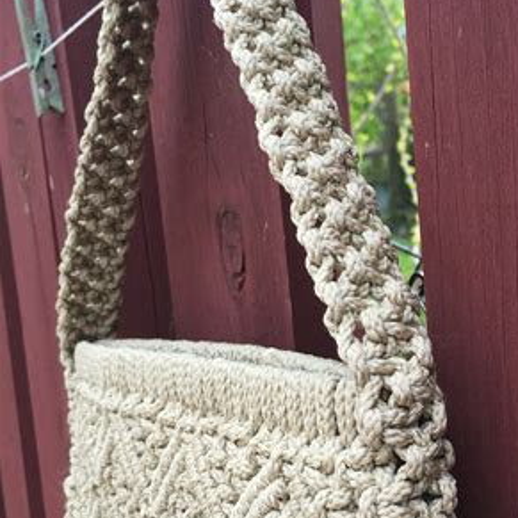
Of the pair the bag rim and the metal clip, the one farther out is the metal clip.
Going straight from the bag rim @ 219,385 to the metal clip @ 38,52 covers thirty-five centimetres.
